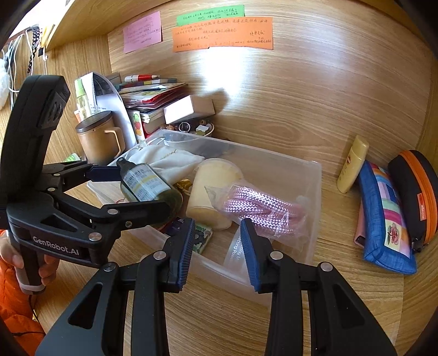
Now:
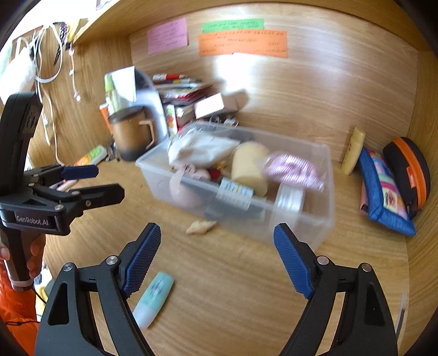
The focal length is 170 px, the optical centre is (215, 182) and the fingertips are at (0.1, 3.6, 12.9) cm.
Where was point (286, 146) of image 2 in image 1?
[267, 160]
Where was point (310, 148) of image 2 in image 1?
[296, 164]
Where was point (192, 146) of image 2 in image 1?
[149, 161]
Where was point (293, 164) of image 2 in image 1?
[258, 201]
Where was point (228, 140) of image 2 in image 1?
[190, 155]
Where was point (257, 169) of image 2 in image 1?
[210, 202]
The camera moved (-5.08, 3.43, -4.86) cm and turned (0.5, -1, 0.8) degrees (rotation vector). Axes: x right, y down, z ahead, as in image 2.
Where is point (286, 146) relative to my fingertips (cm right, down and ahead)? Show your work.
Match in image 1: (267, 160)
Lens distortion: too large to triangulate
Depth by eye ~ 26.6 cm
Right of the camera ~ 11.9 cm
Down from the camera ~ -6.2 cm
From the fingertips = (right, down, depth) - fingertips = (11.9, -6.2, 26.6) - (0.1, 3.6, 12.9) = (11.8, -9.8, 13.7) cm
Between the fingers? no
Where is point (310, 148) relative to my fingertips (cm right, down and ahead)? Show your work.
Match in image 1: (296, 164)
Lens distortion: too large to triangulate
Depth by eye ~ 24.5 cm
Right of the camera ~ 15.5 cm
Down from the camera ~ -5.7 cm
From the fingertips = (right, down, depth) - fingertips = (15.5, -5.7, 24.5) - (0.1, 3.6, 12.9) = (15.4, -9.3, 11.6) cm
Between the fingers? no
